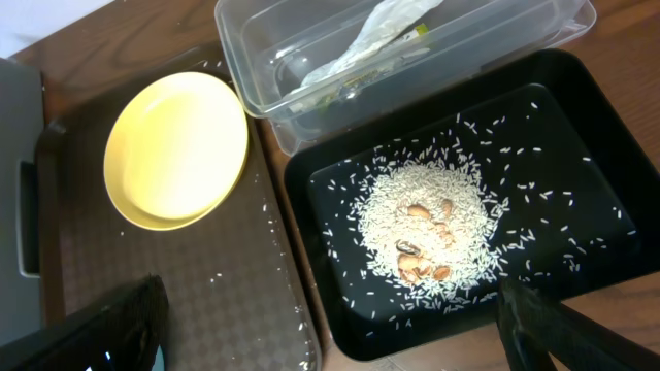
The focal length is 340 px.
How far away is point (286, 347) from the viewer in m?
0.312

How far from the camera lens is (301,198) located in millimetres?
328

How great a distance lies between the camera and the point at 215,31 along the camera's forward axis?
0.421m

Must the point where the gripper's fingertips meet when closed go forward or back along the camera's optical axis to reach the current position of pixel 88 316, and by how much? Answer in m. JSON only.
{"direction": "back", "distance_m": 0.026}

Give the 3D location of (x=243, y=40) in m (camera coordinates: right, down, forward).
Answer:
(-0.078, -0.134, 0.313)

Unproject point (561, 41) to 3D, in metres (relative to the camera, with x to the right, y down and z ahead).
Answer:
(0.221, -0.134, 0.312)

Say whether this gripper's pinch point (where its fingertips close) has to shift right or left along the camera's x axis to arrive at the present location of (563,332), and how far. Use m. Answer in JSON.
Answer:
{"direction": "right", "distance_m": 0.050}

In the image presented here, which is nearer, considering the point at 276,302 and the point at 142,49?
the point at 276,302

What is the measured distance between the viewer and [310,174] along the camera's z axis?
1.119 feet

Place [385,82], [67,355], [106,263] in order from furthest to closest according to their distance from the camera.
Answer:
[106,263]
[385,82]
[67,355]

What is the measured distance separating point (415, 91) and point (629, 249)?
8.66 inches

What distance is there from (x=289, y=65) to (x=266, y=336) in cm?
28.5

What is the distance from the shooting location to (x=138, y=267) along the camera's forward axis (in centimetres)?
36.9

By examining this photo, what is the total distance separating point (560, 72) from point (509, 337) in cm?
28.7

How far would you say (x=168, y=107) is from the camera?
15.86 inches

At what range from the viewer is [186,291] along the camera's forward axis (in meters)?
0.349

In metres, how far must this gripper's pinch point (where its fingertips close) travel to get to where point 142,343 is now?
0.048

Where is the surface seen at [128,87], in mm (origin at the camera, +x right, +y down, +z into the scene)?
(-255, -125, 427)

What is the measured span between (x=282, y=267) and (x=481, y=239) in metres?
0.186

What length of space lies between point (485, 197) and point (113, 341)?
294 mm

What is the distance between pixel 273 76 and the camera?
0.364 meters

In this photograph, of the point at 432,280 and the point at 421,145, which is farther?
the point at 421,145

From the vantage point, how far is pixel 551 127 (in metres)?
0.298

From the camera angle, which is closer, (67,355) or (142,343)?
(67,355)

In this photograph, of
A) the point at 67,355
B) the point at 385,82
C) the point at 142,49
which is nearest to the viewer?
the point at 67,355

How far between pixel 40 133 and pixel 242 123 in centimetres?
31.0

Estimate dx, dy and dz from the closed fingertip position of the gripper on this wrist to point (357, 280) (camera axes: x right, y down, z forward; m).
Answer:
(0.028, 0.055, 0.216)
